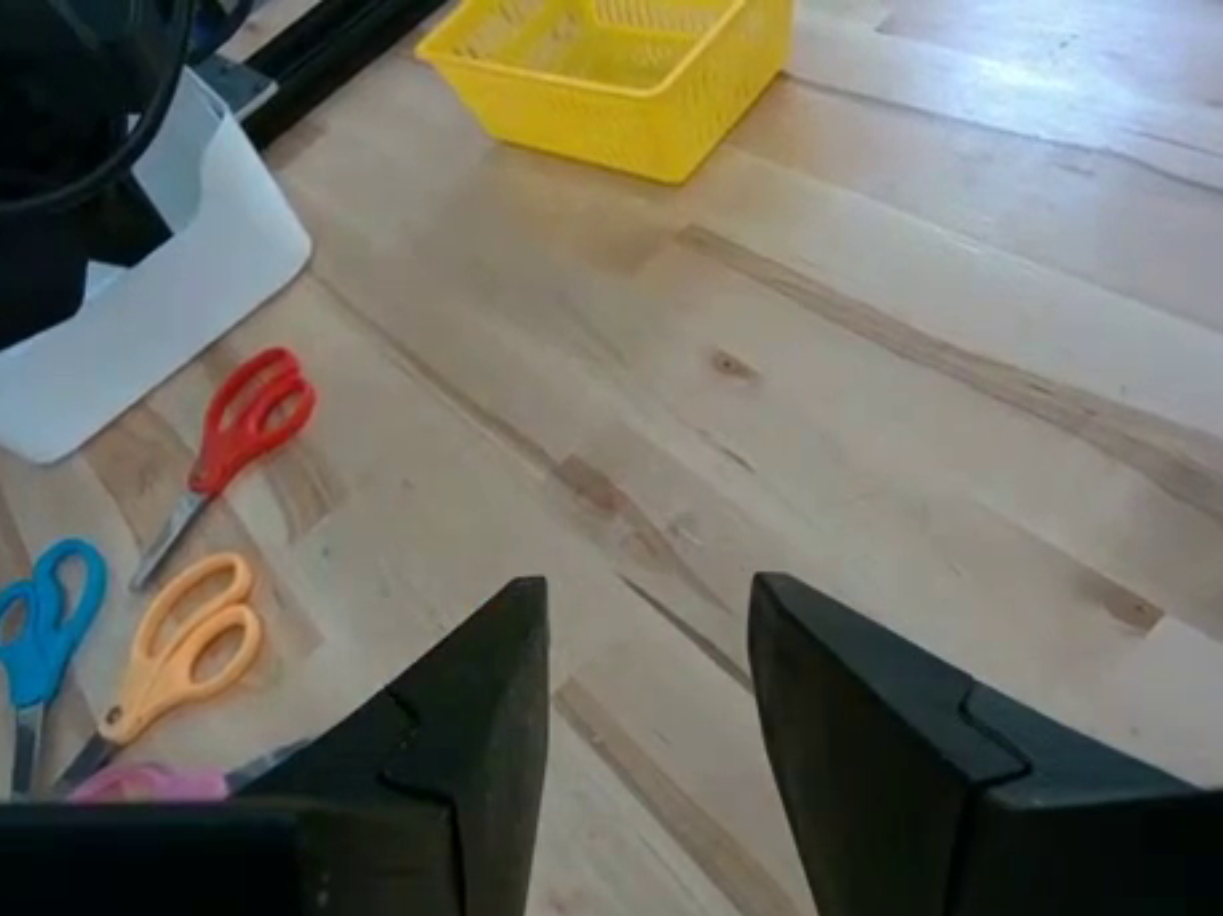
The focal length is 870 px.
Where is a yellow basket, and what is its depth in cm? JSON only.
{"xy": [636, 97], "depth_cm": 33.7}
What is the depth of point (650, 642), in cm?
26.9
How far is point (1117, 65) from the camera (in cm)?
33.2
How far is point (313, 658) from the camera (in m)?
0.309
